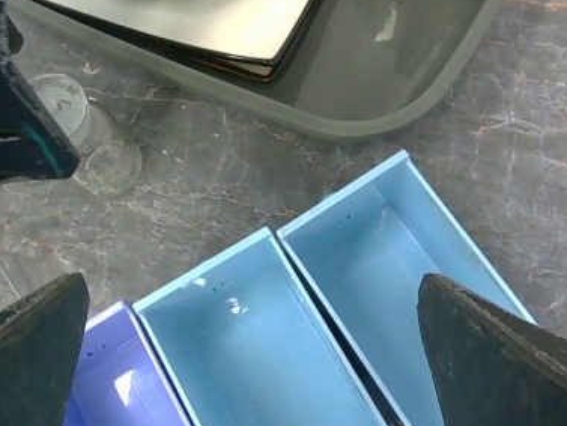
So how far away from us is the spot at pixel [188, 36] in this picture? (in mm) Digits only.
354
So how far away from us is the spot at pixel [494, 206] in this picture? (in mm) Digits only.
352
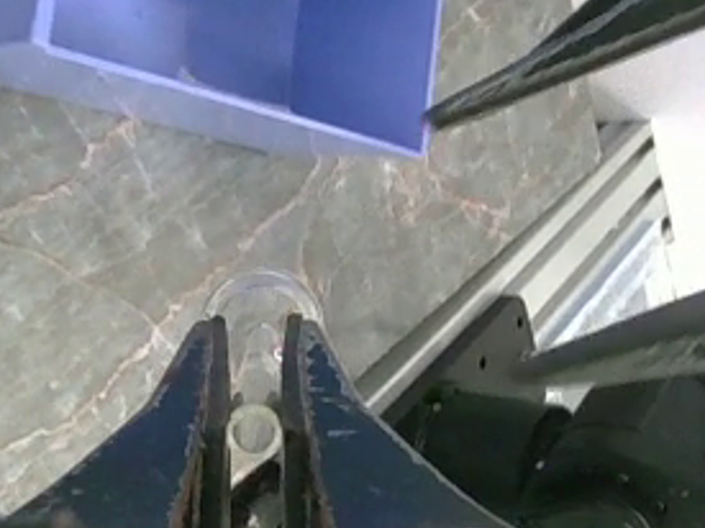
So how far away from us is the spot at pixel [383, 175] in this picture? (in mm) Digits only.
460
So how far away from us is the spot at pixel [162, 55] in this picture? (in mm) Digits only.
349
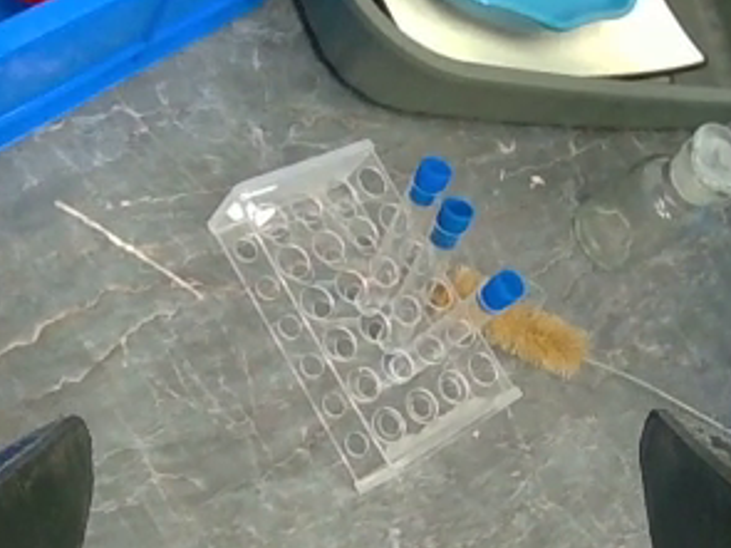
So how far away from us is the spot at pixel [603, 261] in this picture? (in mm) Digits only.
519
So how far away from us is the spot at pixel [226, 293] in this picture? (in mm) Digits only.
408
